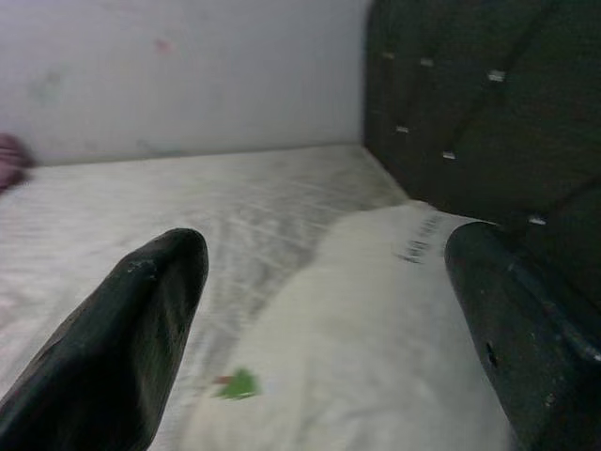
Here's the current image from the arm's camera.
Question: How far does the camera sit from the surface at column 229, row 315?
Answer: 66.8 centimetres

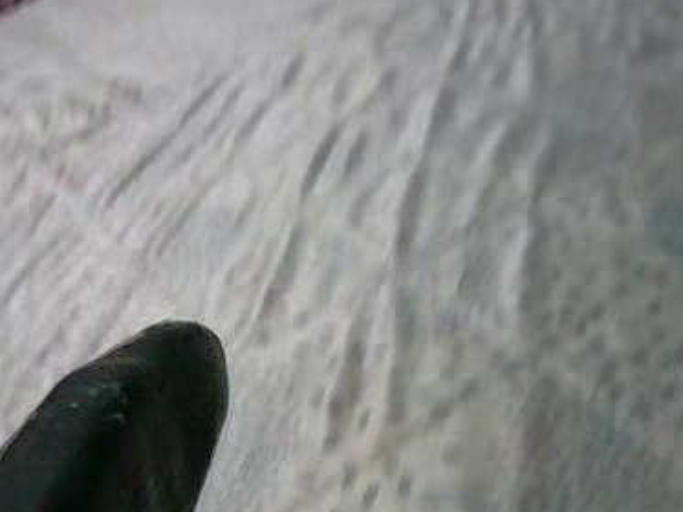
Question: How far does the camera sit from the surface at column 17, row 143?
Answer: 66.3 centimetres

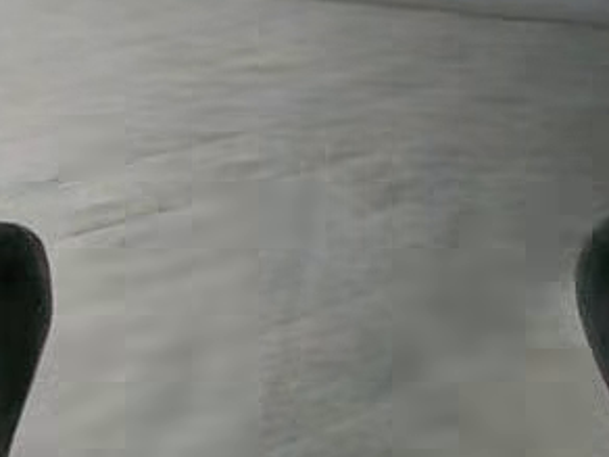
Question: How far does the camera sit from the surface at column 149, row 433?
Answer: 55.6 centimetres

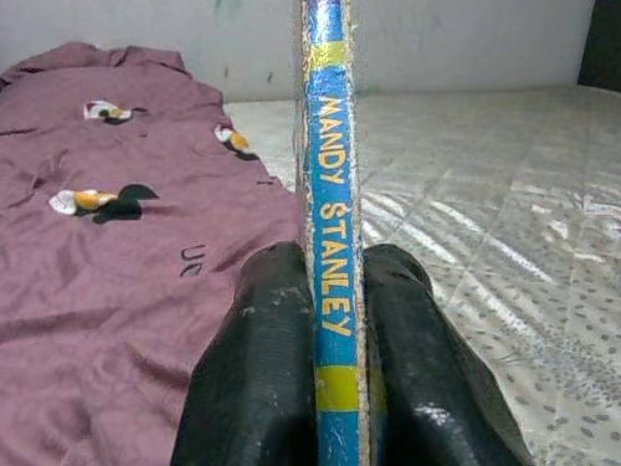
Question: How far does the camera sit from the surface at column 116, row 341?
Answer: 34.7 centimetres

